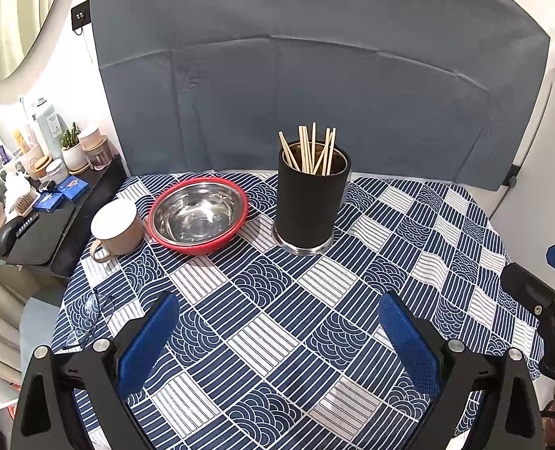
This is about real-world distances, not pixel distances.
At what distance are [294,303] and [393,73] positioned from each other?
48.4 cm

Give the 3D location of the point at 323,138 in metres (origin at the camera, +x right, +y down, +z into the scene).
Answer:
(0.102, -0.195, 0.524)

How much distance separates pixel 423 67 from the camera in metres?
0.379

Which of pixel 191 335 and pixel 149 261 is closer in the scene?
pixel 191 335

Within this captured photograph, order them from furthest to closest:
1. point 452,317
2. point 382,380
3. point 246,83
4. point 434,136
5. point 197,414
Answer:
point 434,136 → point 246,83 → point 452,317 → point 382,380 → point 197,414

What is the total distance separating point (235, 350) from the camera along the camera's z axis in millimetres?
311

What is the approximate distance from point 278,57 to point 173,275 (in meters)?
0.440

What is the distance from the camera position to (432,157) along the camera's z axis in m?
0.550

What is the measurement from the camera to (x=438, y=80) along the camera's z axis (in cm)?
39.3

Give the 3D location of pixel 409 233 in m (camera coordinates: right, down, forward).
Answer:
(0.284, 0.017, 0.476)

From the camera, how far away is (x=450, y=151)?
52.9 centimetres

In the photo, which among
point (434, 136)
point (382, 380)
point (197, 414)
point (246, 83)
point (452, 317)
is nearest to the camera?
point (197, 414)

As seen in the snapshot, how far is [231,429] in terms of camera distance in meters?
0.231

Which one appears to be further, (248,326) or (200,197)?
(200,197)

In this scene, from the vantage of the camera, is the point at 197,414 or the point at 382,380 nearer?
the point at 197,414

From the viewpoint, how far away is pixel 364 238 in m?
0.460

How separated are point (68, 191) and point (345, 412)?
2.229ft

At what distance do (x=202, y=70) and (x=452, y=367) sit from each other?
0.533 meters

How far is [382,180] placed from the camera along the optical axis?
0.591 meters

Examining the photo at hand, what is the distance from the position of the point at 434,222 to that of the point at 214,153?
539 mm

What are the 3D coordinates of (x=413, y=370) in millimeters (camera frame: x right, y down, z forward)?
(49, 53, 68)

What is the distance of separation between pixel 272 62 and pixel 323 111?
151 mm

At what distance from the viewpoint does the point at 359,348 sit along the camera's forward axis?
31.5cm
